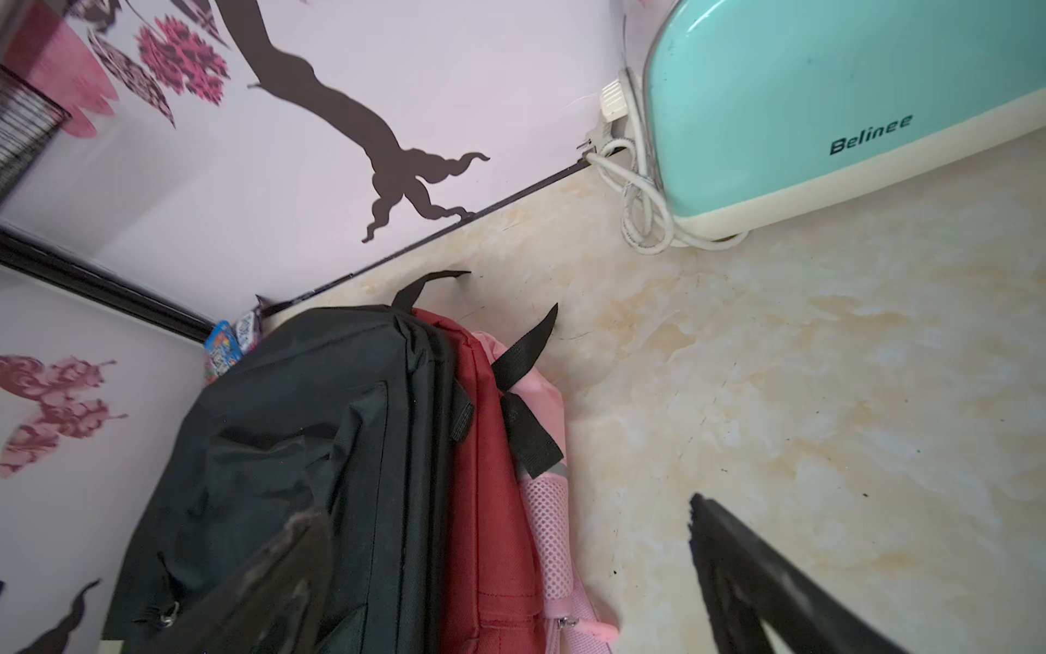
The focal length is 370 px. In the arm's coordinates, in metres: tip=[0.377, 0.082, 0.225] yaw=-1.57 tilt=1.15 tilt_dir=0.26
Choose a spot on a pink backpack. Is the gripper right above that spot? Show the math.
Pink backpack: pixel (572, 618)
Spot straight below the gripper: (667, 570)
Offset right in the picture ≈ -0.060 m
Offset up in the picture ≈ -0.025 m
Picture right, in the arm's axes = (cos(yaw), sin(yaw)) = (cos(-1.57), sin(-1.57)) = (0.001, -1.000)
Picture up, in the arm's axes = (-sin(yaw), cos(yaw)) = (1.000, 0.001)
Move = offset right × picture right + offset up × picture up = -0.060 × (0.001, -1.000) + (-0.025) × (1.000, 0.001) = (-0.025, 0.060) m
Goal = tip + move = (0.377, 0.082) + (-0.025, 0.060) = (0.352, 0.142) m
Length of the move = √((-0.025)² + 0.060²) = 0.065 m
Lined up (within 0.02 m)? 0.065 ≥ 0.02, so no
